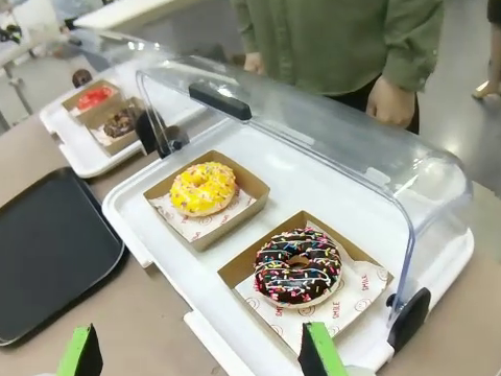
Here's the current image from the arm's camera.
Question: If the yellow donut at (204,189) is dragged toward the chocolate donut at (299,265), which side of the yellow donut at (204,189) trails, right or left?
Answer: left

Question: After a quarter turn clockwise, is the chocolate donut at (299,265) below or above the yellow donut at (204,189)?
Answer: below

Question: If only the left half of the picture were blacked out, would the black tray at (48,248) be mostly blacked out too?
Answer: yes

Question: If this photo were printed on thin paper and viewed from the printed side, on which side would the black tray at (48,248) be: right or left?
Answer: left

